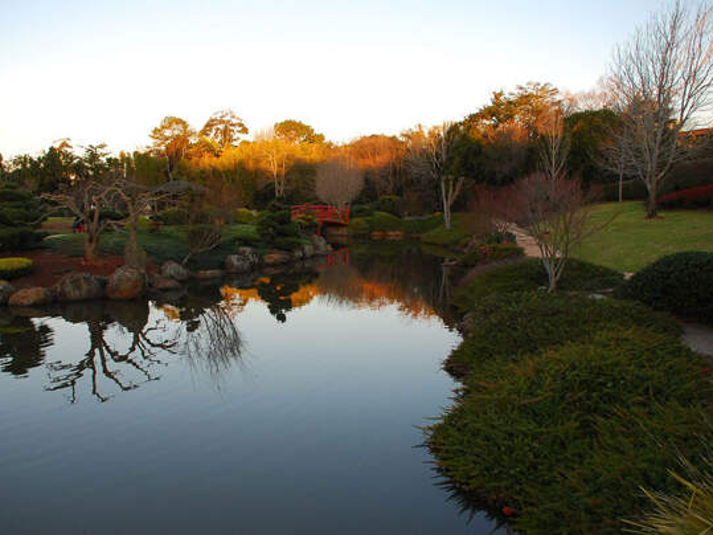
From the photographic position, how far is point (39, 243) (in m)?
17.5

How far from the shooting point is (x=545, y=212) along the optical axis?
40.6 ft

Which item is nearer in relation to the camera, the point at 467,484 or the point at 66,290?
the point at 467,484

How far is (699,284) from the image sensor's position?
7.90 meters

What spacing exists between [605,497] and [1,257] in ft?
61.3

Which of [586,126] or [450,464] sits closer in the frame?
[450,464]

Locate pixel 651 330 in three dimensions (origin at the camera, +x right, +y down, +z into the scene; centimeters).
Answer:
(398, 85, 671)

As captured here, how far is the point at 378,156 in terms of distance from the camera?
4643 centimetres

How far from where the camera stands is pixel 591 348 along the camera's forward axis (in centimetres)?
523

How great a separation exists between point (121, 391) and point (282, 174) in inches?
1543

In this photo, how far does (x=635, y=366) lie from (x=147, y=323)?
34.5 feet

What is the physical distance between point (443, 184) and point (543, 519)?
105 ft

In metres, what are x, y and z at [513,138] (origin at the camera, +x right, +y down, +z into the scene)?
(12.06, -9.93, 37.66)

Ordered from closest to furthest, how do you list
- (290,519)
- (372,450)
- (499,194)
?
1. (290,519)
2. (372,450)
3. (499,194)

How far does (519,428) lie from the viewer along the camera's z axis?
4.54 meters

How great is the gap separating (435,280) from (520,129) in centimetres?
2532

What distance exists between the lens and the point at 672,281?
8162mm

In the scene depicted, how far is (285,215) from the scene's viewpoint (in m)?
25.1

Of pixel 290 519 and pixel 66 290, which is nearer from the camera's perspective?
pixel 290 519

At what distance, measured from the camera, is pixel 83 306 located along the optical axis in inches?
527

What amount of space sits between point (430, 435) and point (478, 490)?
143 centimetres

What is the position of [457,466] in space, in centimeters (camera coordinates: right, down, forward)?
(101, 202, 494)

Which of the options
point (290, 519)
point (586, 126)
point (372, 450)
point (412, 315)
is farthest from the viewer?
point (586, 126)
